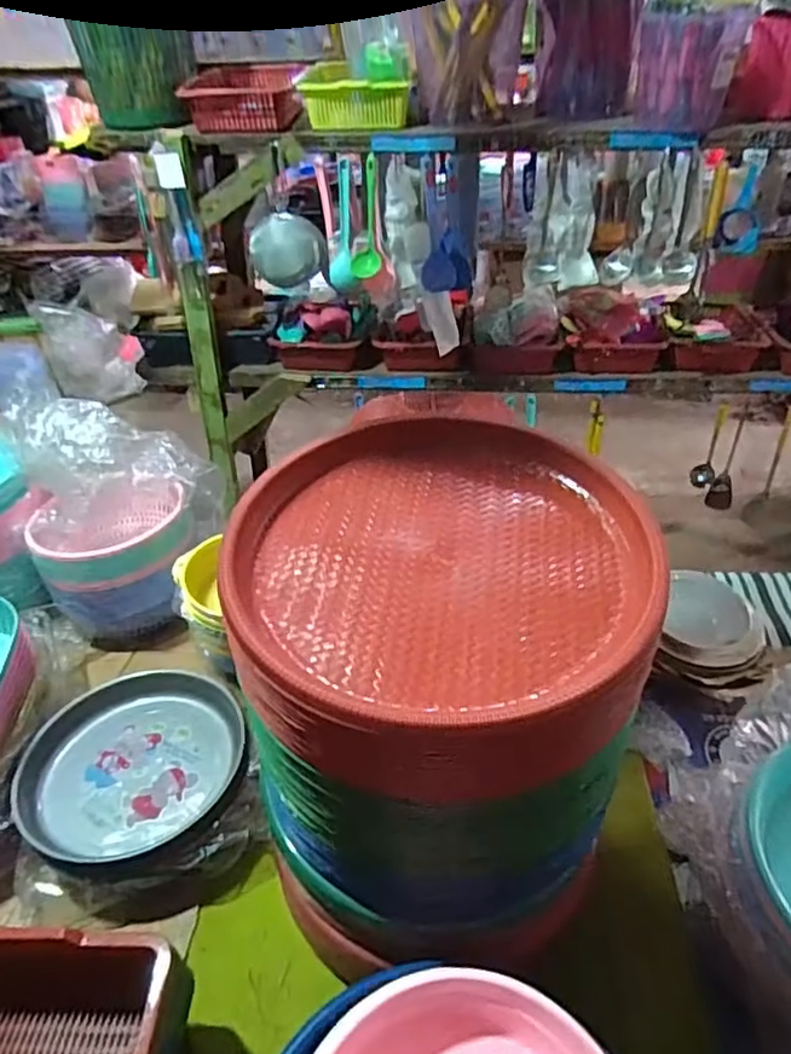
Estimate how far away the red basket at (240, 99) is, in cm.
150.9
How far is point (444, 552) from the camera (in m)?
0.617
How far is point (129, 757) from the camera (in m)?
0.947
